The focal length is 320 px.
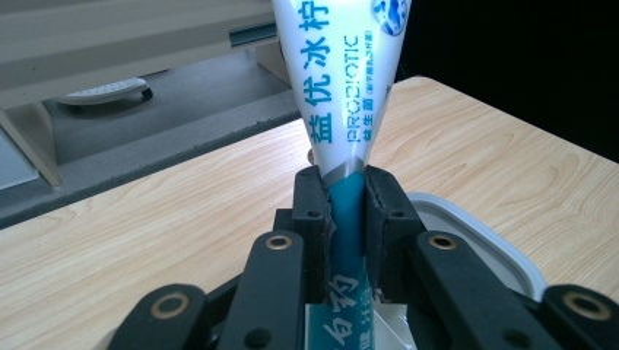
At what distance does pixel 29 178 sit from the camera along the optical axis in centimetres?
115.8

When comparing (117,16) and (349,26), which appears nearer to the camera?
(349,26)

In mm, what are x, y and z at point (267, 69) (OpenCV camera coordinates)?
(-261, -661, 1972)

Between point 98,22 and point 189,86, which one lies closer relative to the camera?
point 98,22

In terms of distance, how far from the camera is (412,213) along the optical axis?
77mm

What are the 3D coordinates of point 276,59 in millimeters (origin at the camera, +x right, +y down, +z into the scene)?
(-190, -666, 1811)

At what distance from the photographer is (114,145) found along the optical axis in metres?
1.428

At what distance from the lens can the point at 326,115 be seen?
3.52 inches

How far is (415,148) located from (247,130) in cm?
121.8

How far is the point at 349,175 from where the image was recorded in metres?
0.092

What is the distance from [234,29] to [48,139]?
95.0 centimetres

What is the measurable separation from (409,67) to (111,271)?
57.46 inches

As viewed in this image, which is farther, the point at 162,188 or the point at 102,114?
the point at 102,114

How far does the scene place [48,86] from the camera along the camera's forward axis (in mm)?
1055

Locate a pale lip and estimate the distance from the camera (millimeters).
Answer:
(479, 231), 143 millimeters

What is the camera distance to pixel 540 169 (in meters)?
0.337

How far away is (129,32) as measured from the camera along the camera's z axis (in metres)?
1.094

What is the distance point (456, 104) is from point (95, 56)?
3.865 ft

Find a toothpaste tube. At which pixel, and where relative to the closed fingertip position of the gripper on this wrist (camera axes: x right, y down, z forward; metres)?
(343,88), offset (0.000, -0.031, -0.027)
